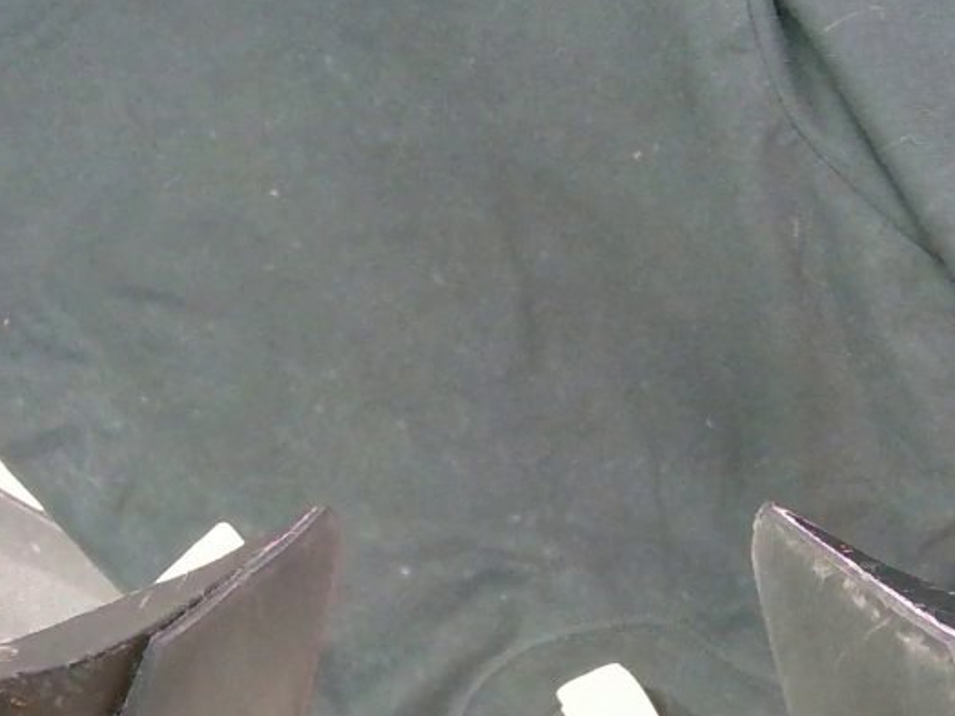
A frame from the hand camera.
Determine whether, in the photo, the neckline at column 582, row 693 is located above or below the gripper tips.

below

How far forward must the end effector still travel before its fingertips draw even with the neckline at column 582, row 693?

1.9 cm

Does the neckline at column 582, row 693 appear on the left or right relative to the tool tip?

right

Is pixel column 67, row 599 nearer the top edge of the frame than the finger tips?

no

